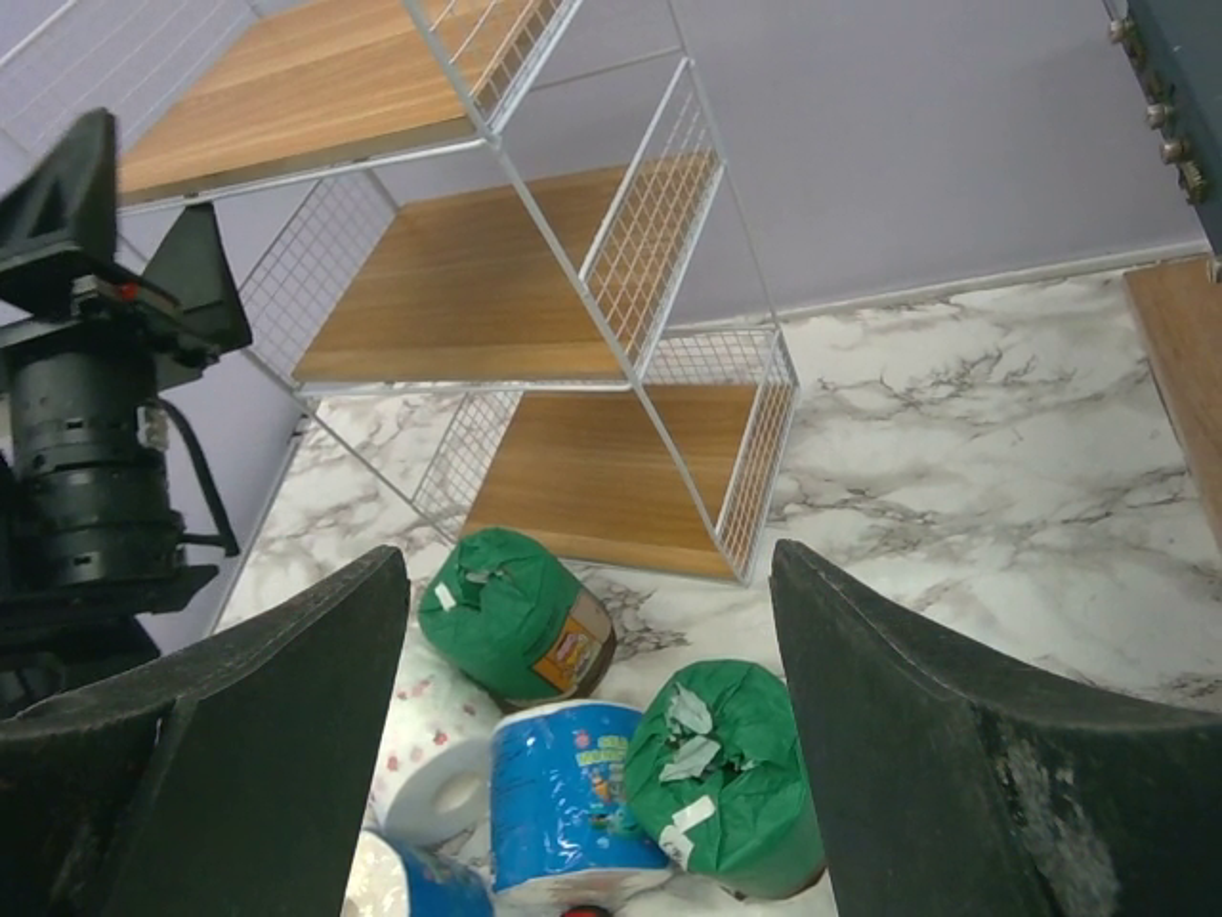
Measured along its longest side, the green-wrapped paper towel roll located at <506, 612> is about 5.9 inches.
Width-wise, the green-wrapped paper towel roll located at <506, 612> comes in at 4.0 inches.
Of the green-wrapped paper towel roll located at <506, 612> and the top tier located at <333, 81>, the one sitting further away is the green-wrapped paper towel roll.
